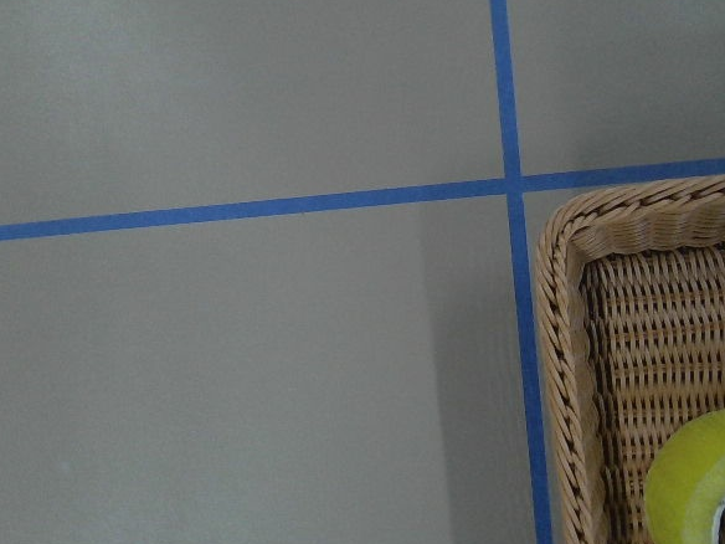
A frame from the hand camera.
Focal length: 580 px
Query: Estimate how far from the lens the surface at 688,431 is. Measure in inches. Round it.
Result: 13 inches
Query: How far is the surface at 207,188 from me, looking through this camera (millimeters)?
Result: 378 millimeters
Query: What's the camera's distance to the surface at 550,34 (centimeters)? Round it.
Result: 36 centimeters
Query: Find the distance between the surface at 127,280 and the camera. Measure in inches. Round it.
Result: 15 inches
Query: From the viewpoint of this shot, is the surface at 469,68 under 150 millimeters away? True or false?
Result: False
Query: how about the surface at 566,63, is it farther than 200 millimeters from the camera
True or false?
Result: True
